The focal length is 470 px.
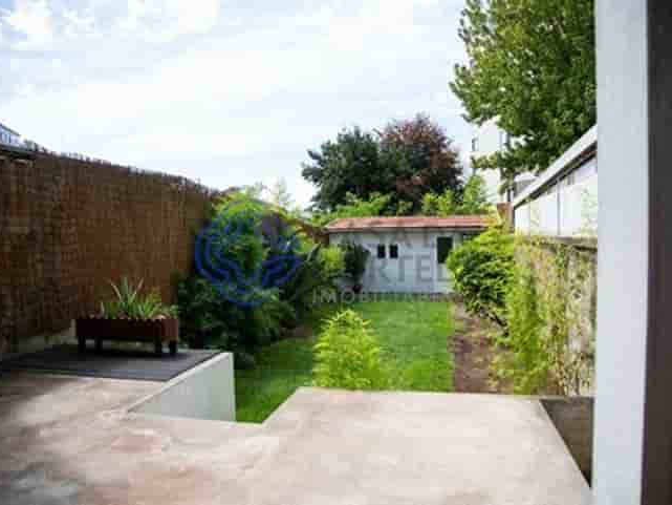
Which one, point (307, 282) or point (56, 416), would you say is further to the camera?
point (307, 282)

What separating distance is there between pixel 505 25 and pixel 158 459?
1183 centimetres

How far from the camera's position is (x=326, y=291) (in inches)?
548

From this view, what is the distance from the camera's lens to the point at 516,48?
10.9m

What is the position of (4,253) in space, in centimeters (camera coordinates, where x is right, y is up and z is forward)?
(-307, -1, 440)

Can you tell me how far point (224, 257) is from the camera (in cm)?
778

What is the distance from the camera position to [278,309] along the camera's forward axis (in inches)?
347

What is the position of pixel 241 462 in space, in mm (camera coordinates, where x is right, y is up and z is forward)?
(-458, -1019, 2306)

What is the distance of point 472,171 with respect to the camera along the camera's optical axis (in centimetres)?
2474

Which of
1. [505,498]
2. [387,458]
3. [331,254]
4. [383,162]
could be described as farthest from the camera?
[383,162]

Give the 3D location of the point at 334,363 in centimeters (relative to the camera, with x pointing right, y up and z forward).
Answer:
(-1, -103, 438)

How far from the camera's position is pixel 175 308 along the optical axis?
5980mm

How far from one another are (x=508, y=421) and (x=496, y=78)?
34.4ft

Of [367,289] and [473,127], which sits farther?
[473,127]

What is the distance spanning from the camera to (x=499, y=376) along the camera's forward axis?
5974 mm

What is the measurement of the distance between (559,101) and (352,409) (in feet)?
32.0

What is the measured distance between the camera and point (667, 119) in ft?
3.74

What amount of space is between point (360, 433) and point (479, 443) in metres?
0.64

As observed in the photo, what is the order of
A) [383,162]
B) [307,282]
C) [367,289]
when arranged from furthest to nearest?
1. [383,162]
2. [367,289]
3. [307,282]

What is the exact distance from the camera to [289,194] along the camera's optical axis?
40.5ft

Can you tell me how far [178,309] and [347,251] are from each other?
8924mm

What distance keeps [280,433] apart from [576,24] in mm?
10949

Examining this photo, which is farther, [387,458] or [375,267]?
[375,267]
